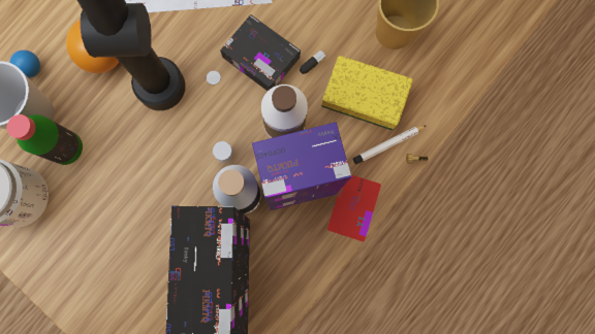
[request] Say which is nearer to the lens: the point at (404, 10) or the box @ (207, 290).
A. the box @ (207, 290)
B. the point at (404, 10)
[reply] A.
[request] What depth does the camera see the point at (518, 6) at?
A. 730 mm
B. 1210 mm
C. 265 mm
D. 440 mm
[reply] A.
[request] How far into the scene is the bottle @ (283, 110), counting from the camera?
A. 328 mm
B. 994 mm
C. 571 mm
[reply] C.
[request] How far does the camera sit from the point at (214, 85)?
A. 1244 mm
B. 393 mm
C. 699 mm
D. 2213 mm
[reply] C.
